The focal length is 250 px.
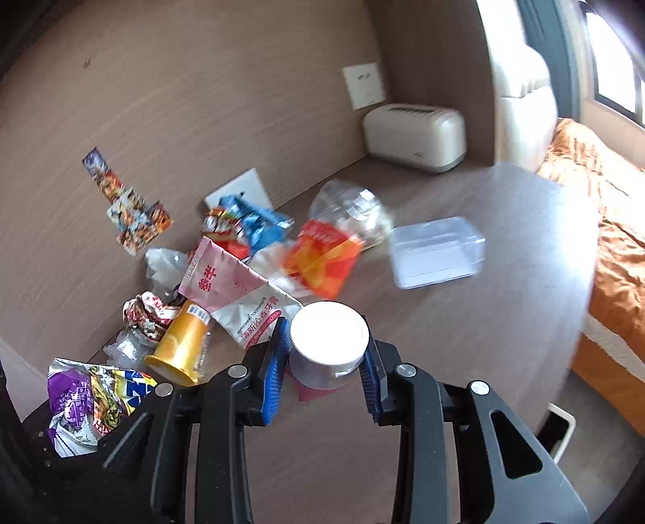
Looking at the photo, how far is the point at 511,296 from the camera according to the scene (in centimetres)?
18.1

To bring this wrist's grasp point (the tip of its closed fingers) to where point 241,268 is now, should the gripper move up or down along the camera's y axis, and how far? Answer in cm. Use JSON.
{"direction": "up", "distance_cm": 3.4}

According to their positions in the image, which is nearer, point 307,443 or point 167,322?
point 307,443

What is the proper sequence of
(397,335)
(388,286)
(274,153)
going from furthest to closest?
(274,153), (388,286), (397,335)

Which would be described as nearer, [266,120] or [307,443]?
[307,443]

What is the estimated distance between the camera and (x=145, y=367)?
0.226 m

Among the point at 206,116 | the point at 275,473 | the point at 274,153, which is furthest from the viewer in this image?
the point at 274,153

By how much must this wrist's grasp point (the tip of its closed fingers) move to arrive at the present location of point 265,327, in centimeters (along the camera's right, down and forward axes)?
(-3.7, 0.3, 2.3)

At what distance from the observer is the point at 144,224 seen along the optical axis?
0.277 m

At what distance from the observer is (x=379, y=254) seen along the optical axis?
266 millimetres

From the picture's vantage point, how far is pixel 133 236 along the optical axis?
0.894 feet

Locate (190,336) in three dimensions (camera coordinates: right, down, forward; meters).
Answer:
(-0.130, 0.070, 0.212)

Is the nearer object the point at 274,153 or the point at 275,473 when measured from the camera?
the point at 275,473

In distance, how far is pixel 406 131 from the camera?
1.100 ft

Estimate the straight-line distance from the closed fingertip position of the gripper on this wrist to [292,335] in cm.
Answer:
4.0

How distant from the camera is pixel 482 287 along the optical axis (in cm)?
19.9

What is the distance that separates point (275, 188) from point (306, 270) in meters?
0.215

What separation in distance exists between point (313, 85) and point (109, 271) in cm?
42.4

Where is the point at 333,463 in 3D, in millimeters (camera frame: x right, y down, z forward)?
(8, 143, 136)

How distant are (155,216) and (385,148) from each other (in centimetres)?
38.5

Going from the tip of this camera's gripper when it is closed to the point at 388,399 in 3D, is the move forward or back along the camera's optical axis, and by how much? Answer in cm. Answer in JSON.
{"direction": "back", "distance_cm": 6.0}

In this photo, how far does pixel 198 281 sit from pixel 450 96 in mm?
458

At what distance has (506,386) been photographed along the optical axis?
0.133 m

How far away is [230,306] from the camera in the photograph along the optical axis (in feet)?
0.526

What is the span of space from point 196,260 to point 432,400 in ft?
0.542

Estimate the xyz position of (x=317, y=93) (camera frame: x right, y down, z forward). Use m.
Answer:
(-0.007, -0.278, 0.331)

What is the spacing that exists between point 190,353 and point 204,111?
294 mm
